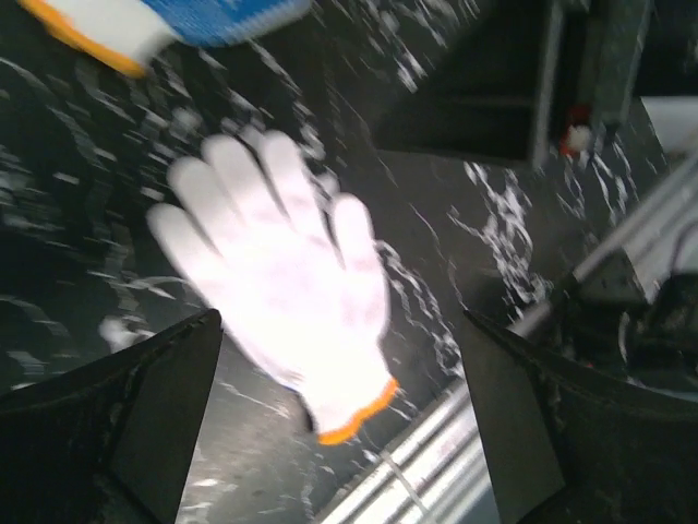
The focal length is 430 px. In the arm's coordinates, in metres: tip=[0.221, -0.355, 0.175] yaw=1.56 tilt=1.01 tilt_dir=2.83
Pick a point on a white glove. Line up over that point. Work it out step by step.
White glove: at (299, 297)
Where the gripper would land: (242, 308)
Offset right in the image: about 0.040 m
Offset up in the image: about 0.007 m
Image right, in the arm's axes = (cos(yaw), sin(yaw)) = (cos(1.56), sin(1.56)) = (0.011, 1.000)
Image up, in the arm's axes = (-sin(yaw), cos(yaw)) = (-1.000, 0.011)
Move = offset right * image right + offset up * image up = 0.040 * (0.011, 1.000) + 0.007 * (-1.000, 0.011) = (-0.007, 0.040) m
New position = tip + move = (0.221, -0.355) + (-0.007, 0.040) = (0.214, -0.315) m
Distance to move = sqrt((-0.007)^2 + 0.040^2) = 0.041 m
Lined up before the move (within 0.02 m)? 0.041 >= 0.02, so no
